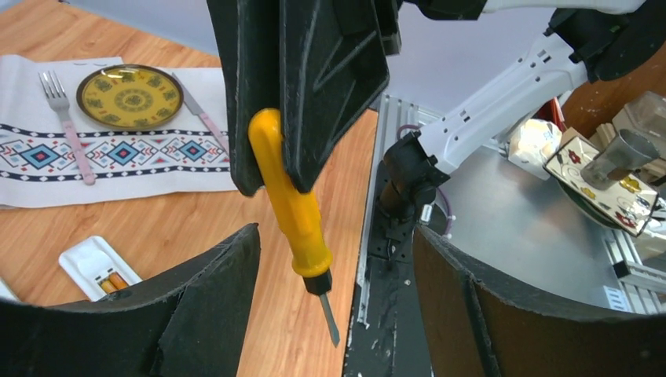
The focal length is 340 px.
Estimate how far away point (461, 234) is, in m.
0.594
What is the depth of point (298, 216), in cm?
13.0
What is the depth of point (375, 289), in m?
0.488
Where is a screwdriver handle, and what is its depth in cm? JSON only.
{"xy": [294, 204], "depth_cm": 12.8}
